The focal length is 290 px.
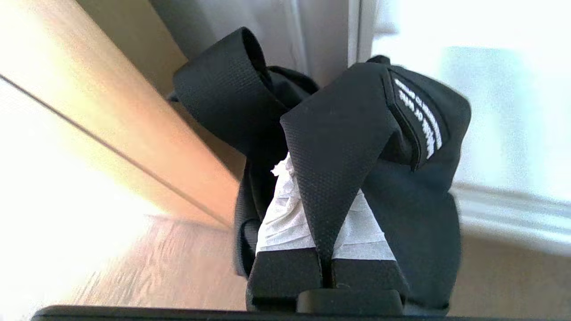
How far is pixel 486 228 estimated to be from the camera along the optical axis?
66.0 cm

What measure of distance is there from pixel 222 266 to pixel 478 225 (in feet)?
2.109

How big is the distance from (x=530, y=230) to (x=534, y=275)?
11.4 cm

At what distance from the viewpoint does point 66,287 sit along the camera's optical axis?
0.822m

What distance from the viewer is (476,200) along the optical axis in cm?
68.6

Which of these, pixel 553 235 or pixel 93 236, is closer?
pixel 553 235

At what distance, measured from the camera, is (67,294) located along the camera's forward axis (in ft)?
2.669

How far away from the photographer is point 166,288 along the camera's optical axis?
0.778 m

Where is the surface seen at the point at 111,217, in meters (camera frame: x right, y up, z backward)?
(-0.550, -0.164, -0.895)

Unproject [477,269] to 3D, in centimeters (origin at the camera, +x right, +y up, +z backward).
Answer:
(45.4, -25.1, -68.5)

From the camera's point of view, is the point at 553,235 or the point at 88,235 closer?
the point at 553,235

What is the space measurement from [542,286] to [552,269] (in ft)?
0.157

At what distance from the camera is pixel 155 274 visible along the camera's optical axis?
799 mm

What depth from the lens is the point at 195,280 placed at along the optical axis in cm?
77.5

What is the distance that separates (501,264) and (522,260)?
47 mm

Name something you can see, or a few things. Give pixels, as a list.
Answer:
- tan wooden panel (111,111)

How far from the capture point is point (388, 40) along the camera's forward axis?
37.8 cm
